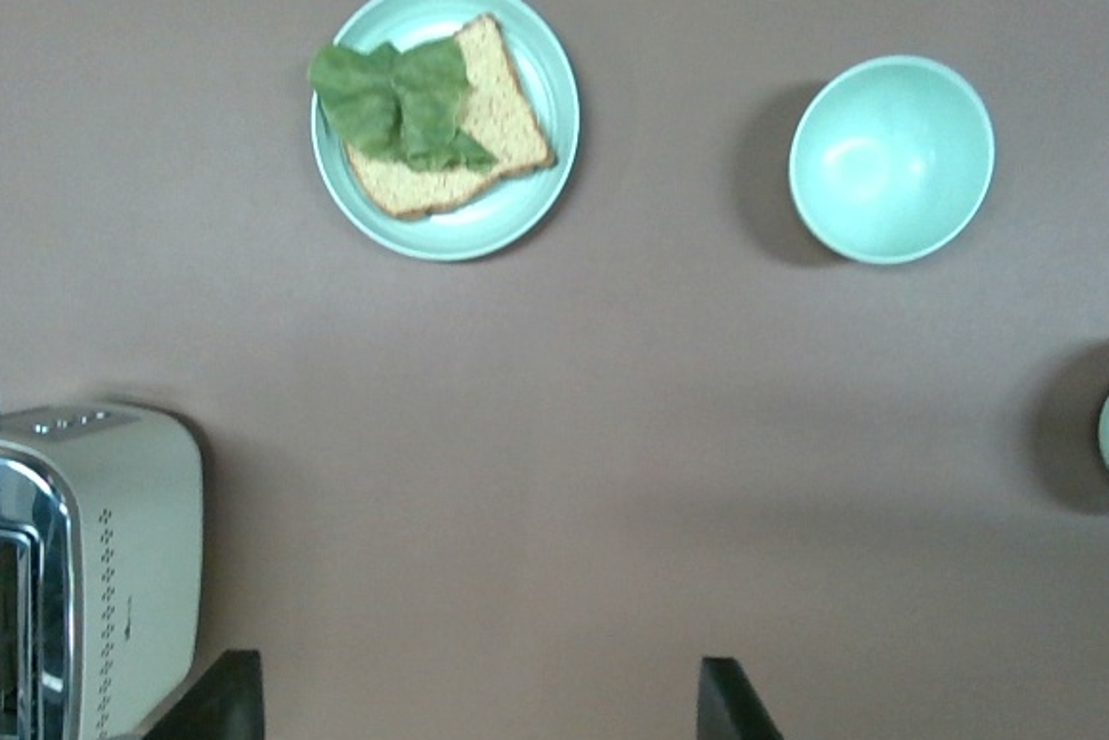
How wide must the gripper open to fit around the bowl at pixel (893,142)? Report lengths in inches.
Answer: Approx. 5.2 in.
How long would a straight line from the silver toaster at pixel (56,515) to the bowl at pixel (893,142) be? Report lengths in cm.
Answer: Approx. 61.9 cm.
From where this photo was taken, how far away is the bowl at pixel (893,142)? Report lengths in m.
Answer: Approx. 0.539 m.
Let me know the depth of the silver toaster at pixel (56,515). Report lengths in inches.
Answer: Approx. 17.5 in.
